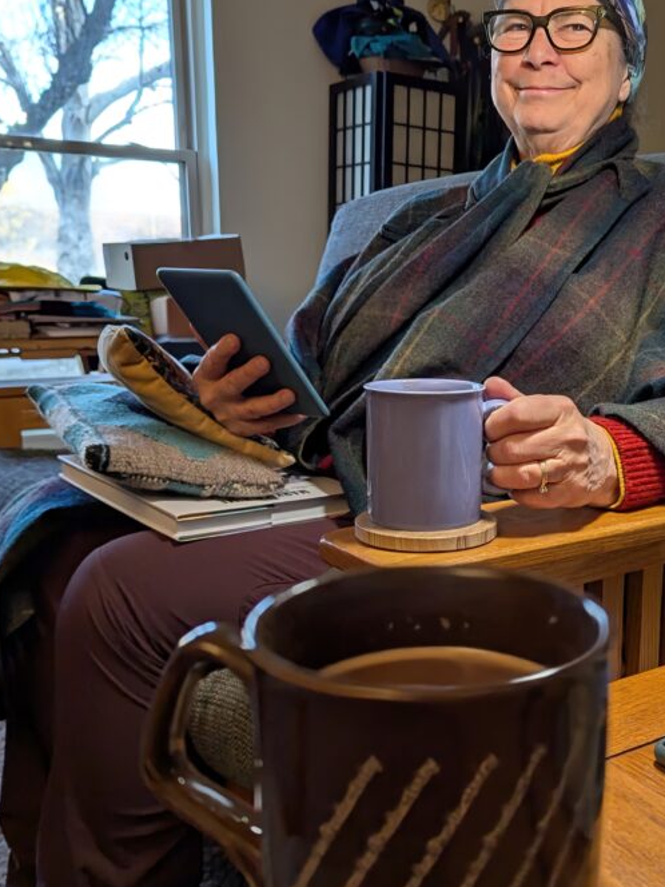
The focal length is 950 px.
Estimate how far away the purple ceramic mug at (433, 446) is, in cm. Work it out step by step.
Edge pixels: (426, 378), (426, 533)
True size ≈ 12.1 cm
Size in pixels = 533 − 378 = 155 px
Depth = focal length × true size / size in pixels = 950 × 12.1 / 155 = 74.2 cm
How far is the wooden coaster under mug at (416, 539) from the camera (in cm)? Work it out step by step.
Edge pixels: (353, 531), (495, 537)
True size ≈ 11.0 cm
Size in pixels = √((495 − 353)² + (537 − 531)²) = 142 px
Depth = focal length × true size / size in pixels = 950 × 11.0 / 142 = 73.6 cm
